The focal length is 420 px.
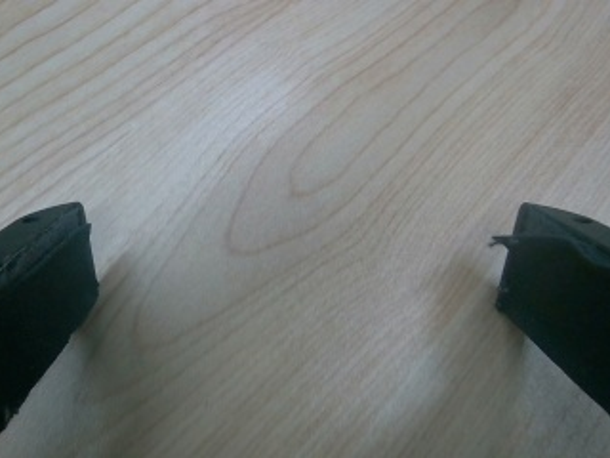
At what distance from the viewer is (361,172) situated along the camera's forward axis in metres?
0.11

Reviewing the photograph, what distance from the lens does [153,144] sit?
4.24 inches

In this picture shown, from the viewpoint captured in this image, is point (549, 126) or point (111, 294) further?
point (549, 126)

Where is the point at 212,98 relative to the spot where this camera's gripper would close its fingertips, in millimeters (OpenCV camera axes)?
(-26, -39, 3)

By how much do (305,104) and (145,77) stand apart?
0.05 metres

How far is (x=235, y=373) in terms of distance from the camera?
8.8 cm

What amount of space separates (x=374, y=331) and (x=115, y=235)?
65mm

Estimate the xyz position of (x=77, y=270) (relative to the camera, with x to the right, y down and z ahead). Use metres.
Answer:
(-0.043, 0.008, 0.075)

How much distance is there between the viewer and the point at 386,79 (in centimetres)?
12.2

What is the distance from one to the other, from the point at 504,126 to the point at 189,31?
9.6cm

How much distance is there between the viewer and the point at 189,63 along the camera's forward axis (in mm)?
119

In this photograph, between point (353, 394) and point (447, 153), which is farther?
point (447, 153)

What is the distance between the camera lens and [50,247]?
6.8 cm

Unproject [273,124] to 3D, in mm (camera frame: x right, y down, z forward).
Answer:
(-9, -28, 113)

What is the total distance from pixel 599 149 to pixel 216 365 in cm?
11.6

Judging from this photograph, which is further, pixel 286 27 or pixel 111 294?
pixel 286 27

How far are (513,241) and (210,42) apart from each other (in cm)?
9.8

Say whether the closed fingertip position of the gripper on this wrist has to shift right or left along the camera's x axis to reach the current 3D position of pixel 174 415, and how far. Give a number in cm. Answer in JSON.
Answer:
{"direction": "left", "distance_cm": 2.7}

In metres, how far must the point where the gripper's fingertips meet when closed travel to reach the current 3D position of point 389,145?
0.03

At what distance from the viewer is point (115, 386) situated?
0.09m

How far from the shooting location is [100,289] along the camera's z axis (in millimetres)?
92

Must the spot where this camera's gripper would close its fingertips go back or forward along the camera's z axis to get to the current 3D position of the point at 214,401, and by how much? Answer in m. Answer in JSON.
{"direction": "back", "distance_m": 0.026}

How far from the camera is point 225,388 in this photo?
0.285 feet

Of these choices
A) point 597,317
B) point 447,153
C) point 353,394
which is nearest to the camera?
point 597,317

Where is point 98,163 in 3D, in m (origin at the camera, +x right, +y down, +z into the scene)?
(-0.054, -0.017, 0.104)

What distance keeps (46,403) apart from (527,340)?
0.347 feet

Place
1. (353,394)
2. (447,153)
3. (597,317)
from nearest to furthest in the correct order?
(597,317), (353,394), (447,153)
